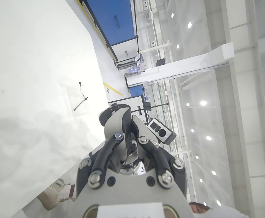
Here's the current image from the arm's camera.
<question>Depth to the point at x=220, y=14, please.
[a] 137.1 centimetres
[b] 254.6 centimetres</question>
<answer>[b] 254.6 centimetres</answer>
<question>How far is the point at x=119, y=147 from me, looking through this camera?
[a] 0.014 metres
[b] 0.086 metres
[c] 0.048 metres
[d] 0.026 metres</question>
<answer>[b] 0.086 metres</answer>
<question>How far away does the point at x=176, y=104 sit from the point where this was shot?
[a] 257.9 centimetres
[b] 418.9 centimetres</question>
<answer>[b] 418.9 centimetres</answer>
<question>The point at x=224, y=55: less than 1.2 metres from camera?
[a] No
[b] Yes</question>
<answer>[a] No</answer>
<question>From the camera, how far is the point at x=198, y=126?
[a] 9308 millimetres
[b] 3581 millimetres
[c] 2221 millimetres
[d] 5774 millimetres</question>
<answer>[b] 3581 millimetres</answer>
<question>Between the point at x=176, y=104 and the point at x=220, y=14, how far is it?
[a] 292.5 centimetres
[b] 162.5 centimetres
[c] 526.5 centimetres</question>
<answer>[a] 292.5 centimetres</answer>
